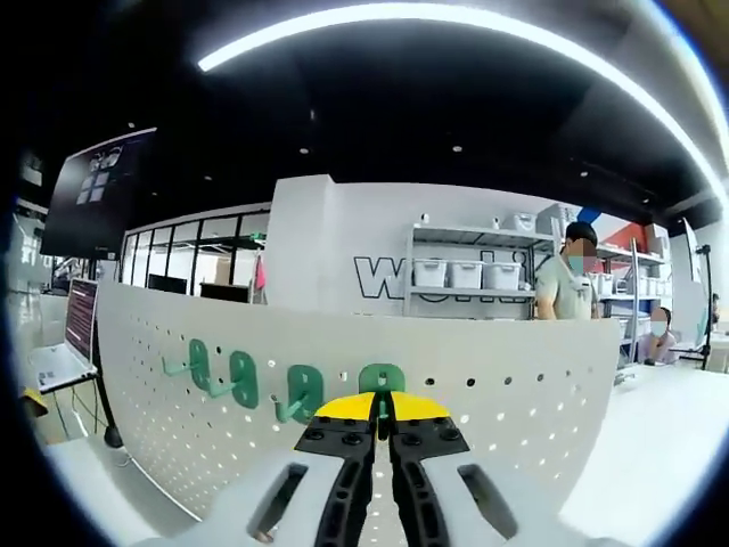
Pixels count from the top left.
The range from the camera to the green hook at pixel (381,377) is 0.13 metres.
Seen from the camera, the point at (473,303) lies at a depth of 2.36 metres.
The 3D distance between the point at (480,286) and the green hook at pixel (381,377) comes to 2.16 metres.
The distance between the lens and the point at (322,342) is 0.14 metres.
The estimated depth of the point at (400,238) from the camera is 2.66 metres.
The distance from the camera to the point at (489,158) is 2.17 metres.
The point at (480,286) is at a depth of 2.07 metres.
